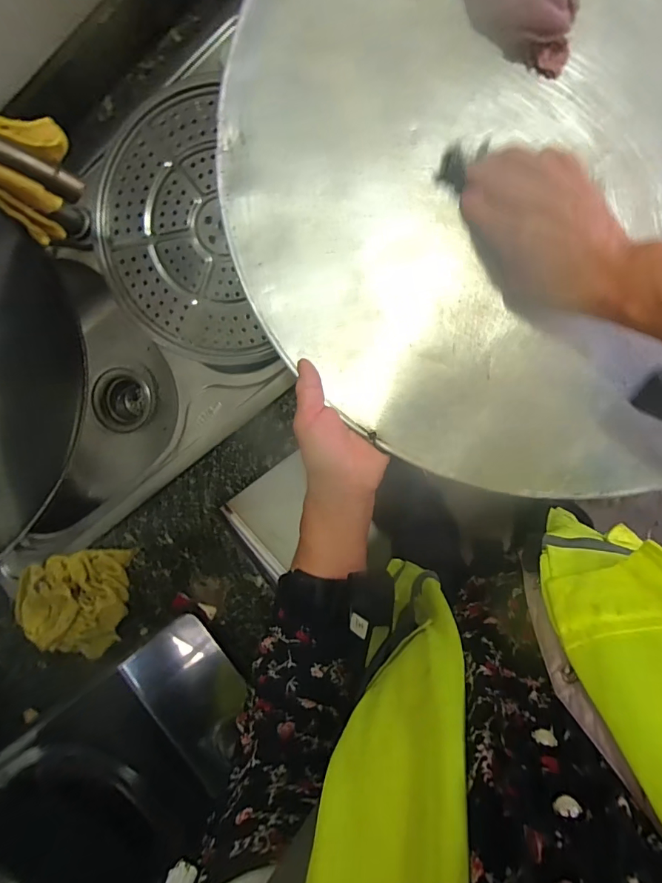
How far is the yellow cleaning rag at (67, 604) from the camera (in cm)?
57.6
